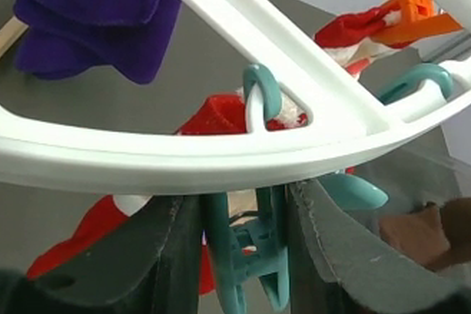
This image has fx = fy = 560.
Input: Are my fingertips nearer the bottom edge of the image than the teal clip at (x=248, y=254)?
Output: no
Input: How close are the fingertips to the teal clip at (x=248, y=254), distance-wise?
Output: around 0.9 inches
